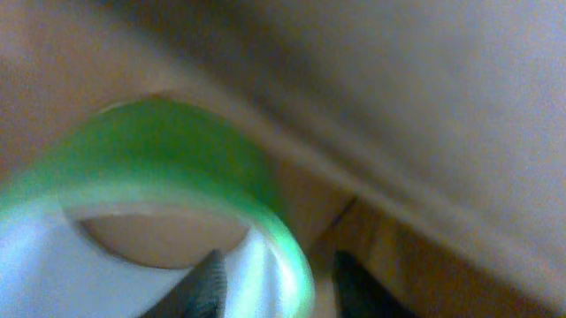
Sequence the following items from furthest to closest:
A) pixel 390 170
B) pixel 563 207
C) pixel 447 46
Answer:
pixel 563 207 → pixel 390 170 → pixel 447 46

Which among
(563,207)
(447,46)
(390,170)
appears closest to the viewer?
(447,46)

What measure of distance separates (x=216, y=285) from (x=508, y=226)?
17.8 cm

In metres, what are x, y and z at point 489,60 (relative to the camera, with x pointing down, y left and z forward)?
(-0.042, -0.089, 0.122)

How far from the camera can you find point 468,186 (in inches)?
5.92

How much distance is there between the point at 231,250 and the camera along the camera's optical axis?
138mm

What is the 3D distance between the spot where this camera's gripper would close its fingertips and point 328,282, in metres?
0.078

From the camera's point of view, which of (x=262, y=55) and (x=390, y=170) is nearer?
(x=262, y=55)

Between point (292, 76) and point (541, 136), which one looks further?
point (541, 136)

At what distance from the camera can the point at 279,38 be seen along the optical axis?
0.103m

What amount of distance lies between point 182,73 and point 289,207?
7.3 cm

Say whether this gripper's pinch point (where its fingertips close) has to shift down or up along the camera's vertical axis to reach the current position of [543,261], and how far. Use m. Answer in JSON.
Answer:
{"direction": "down", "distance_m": 0.035}

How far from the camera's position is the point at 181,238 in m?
0.131

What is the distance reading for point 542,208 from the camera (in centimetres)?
16.8

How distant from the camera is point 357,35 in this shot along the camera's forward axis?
4.23 inches

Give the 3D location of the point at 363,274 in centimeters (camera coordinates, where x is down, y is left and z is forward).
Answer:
(3.0, -2.1, 7.4)

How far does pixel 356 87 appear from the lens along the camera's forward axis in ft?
0.381

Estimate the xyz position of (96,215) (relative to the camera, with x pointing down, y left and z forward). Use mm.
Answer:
(24, 77, 120)

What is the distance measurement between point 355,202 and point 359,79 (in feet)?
0.195

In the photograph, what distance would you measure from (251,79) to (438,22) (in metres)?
0.076

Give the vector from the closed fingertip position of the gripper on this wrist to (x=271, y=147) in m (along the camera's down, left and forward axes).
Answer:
(-0.039, 0.004, 0.026)

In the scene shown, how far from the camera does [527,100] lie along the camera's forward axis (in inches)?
5.28

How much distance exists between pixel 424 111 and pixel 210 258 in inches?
4.20

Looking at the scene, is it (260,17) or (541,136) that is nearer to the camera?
(260,17)

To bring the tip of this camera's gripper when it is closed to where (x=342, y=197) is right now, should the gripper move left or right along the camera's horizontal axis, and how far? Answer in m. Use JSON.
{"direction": "right", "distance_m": 0.030}

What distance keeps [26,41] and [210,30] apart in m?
0.057

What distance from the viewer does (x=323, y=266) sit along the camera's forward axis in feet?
0.502
